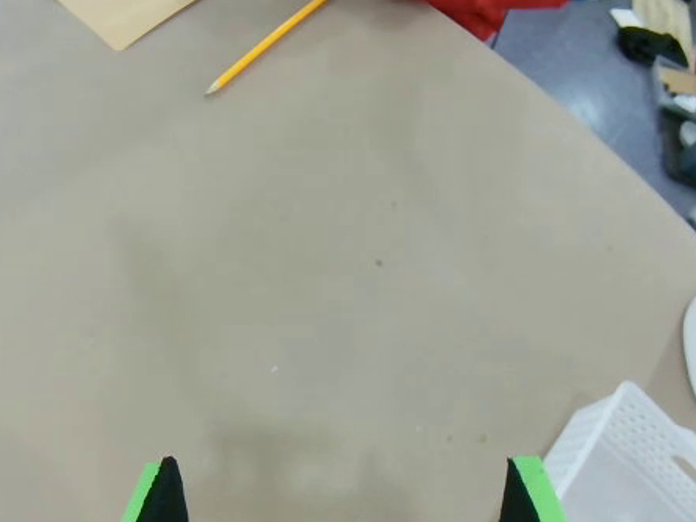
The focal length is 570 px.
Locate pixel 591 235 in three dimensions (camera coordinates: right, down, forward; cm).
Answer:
(21.5, -2.6, 47.2)

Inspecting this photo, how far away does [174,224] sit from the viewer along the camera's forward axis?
1.380 ft

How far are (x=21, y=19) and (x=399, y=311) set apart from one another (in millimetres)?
467

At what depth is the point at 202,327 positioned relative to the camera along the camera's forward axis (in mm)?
397

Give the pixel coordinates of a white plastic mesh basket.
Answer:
(652, 488)

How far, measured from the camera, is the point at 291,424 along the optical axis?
382mm

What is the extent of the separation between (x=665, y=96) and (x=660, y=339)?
5.379 ft

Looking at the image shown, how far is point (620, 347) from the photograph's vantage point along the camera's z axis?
439 millimetres

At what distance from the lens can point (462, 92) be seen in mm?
504

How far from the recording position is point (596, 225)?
47.7 cm

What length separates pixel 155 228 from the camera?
417 millimetres

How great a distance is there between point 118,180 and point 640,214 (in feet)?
1.518

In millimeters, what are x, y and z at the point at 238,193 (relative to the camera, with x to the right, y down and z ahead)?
(-85, -54, 437)

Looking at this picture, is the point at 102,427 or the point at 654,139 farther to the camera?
the point at 654,139

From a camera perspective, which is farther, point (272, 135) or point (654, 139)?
point (654, 139)

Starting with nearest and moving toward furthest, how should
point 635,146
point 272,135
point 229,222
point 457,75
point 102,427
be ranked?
point 102,427, point 229,222, point 272,135, point 457,75, point 635,146

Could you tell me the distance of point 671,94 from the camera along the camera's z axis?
1710 mm

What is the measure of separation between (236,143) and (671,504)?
47.2 cm
